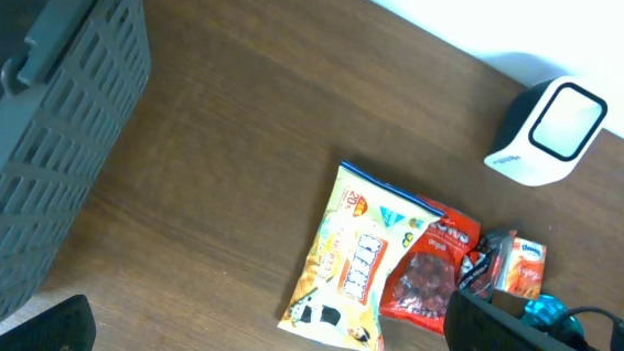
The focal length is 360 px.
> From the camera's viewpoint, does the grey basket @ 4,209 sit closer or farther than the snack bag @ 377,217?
closer
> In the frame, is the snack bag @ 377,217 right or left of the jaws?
right
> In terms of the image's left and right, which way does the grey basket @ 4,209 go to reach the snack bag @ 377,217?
right
